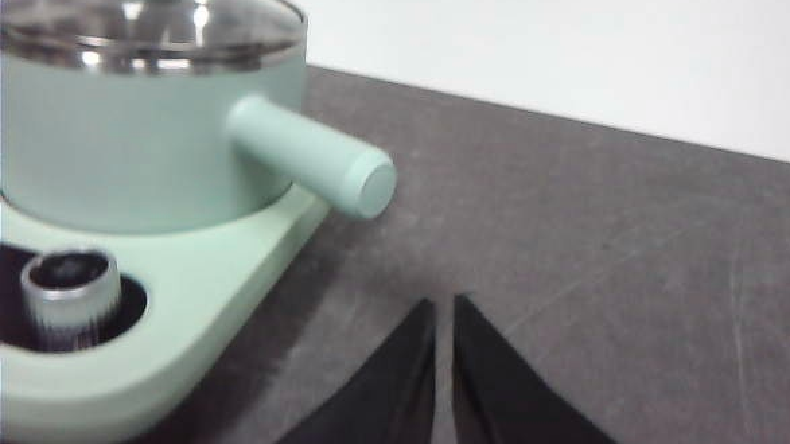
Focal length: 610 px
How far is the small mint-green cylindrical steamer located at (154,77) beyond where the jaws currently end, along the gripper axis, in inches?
6.0

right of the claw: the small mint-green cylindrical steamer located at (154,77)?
No

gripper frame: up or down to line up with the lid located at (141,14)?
up

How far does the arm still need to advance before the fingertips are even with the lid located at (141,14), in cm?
17.5

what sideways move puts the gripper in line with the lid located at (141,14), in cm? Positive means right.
-13.4

